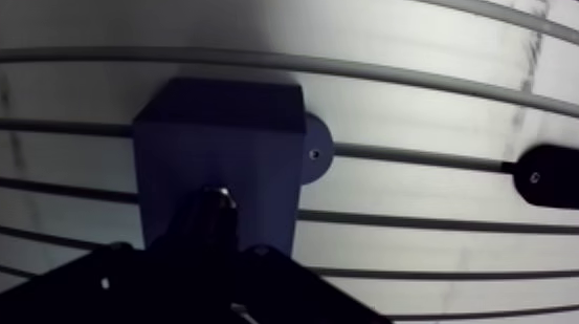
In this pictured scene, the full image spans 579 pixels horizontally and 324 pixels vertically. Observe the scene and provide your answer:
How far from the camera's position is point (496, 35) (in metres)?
0.208

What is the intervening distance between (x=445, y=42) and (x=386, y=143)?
0.233ft

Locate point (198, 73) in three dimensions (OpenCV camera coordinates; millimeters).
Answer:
(-52, -50, 221)

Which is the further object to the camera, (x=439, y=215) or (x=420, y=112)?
(x=439, y=215)

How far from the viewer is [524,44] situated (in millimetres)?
209

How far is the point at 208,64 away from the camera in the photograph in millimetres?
220

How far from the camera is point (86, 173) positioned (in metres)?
0.252

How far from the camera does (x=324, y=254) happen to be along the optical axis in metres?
0.281

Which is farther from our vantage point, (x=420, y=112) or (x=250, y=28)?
(x=420, y=112)

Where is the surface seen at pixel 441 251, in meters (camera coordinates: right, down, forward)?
(0.114, 0.066, 0.281)

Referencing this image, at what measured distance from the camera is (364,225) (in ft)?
0.887

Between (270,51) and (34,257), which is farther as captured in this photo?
(34,257)

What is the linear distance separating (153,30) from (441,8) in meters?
0.162

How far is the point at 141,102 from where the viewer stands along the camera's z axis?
22.9cm

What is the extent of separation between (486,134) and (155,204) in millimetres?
202

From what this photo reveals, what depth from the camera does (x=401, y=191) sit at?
257mm

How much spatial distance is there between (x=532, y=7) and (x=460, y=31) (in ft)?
0.177
